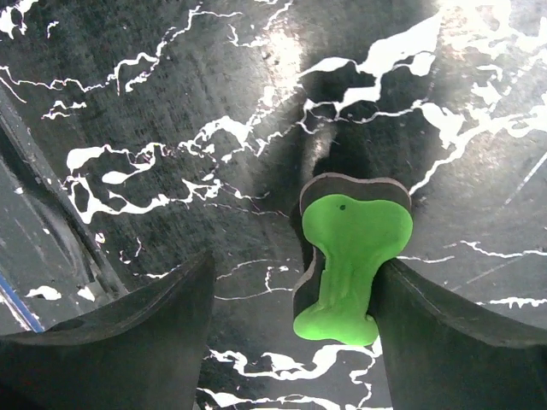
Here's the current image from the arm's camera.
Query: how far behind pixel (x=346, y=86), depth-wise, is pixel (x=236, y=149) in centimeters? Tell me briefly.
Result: Roughly 2.5 centimeters farther from the camera.
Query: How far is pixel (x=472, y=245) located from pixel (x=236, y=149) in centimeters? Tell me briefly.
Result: Close to 11.1 centimeters.
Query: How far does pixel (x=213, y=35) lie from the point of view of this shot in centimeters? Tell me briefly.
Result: Approximately 14.7 centimeters.
